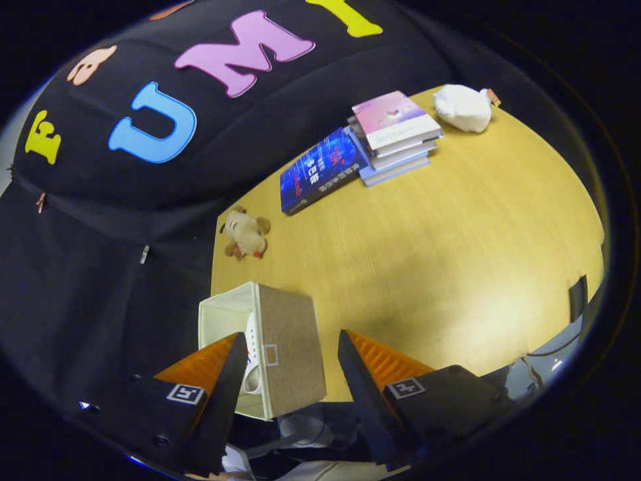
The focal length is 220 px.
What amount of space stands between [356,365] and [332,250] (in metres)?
0.382

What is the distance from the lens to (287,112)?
60.5cm

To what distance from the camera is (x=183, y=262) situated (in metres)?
0.960

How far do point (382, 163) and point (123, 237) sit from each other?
1171mm

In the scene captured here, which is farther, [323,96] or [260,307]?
[323,96]

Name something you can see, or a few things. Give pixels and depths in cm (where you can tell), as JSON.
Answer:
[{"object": "beige fabric storage box", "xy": [286, 347], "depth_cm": 30.4}, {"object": "white plush toy", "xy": [463, 107]}, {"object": "wooden table", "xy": [447, 253], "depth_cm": 32.8}, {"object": "blue book", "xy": [320, 171], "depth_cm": 52.0}, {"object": "white shoe", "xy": [253, 361]}, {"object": "small plush dog", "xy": [246, 232], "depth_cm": 60.2}]

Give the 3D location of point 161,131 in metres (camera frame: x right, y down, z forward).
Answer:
(-0.542, -0.463, 0.530)

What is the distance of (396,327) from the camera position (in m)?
0.330

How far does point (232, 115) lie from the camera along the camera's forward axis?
0.568 metres

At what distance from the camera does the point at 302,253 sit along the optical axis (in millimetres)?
524

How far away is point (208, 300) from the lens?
38.4 cm

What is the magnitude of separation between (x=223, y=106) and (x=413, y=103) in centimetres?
56.5

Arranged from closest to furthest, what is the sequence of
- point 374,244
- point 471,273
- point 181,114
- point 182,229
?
point 471,273
point 374,244
point 181,114
point 182,229

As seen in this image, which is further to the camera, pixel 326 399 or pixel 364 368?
pixel 326 399

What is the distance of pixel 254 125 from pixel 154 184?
0.523 meters

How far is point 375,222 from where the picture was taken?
17.26 inches

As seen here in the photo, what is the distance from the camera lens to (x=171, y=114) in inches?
19.31

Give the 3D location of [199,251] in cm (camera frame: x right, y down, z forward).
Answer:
(-62.7, 6.2, 102.0)
